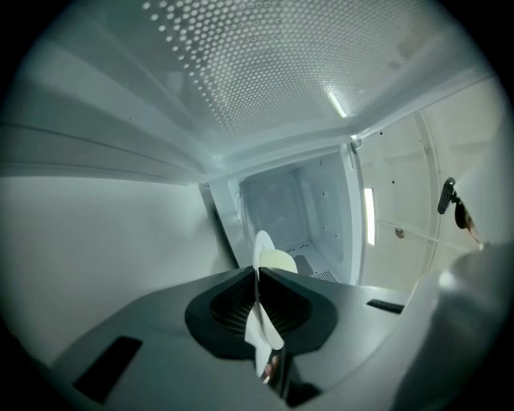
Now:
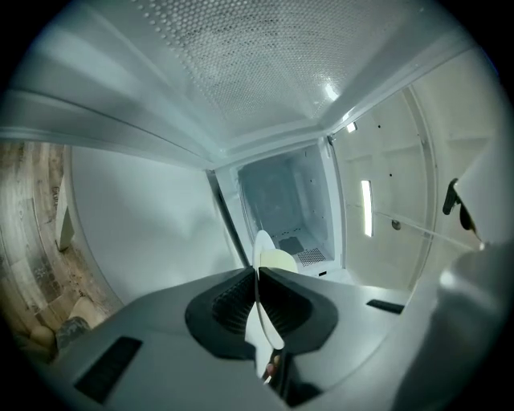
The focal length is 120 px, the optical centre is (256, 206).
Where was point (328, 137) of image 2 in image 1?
[352, 144]
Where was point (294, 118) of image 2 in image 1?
[326, 112]
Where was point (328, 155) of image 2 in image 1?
[351, 166]
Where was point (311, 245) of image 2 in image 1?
[321, 266]
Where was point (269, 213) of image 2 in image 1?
[273, 227]
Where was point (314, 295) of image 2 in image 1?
on the gripper
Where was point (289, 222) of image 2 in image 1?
[295, 238]
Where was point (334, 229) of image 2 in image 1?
[353, 253]
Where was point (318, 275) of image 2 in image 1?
hidden
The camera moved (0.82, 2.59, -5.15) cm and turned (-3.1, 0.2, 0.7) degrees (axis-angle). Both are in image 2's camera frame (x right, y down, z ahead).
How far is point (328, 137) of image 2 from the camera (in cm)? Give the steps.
In image 1: (352, 144)
Lens distortion: too large to triangulate
Estimated depth ≈ 19.0 cm
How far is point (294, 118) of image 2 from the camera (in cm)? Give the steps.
In image 1: (326, 112)
Lens distortion: too large to triangulate
Estimated depth ≈ 11.9 cm
